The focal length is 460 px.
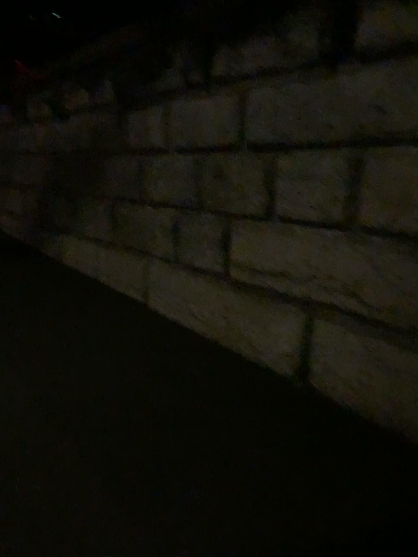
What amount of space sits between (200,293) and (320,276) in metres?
1.13

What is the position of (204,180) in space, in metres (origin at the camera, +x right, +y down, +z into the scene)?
(-0.03, -0.69, 3.46)

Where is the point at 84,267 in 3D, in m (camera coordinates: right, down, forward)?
(-1.31, -0.05, 4.93)

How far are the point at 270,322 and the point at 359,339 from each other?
645 mm

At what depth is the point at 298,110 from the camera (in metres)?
2.69

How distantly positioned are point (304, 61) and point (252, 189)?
82cm

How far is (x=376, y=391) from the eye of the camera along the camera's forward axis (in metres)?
2.46

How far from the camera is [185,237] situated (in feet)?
12.2

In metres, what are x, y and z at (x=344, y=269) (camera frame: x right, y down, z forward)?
(0.76, -0.01, 2.59)

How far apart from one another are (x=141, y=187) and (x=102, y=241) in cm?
83

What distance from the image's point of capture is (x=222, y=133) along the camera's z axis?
10.6 feet

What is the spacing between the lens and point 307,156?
267 cm

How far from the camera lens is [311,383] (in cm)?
280

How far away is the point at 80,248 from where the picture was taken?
16.2ft

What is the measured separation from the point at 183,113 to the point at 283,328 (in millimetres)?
1815

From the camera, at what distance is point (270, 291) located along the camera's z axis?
3018 millimetres

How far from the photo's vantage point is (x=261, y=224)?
3.03m

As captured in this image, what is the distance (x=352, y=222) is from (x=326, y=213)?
16 centimetres
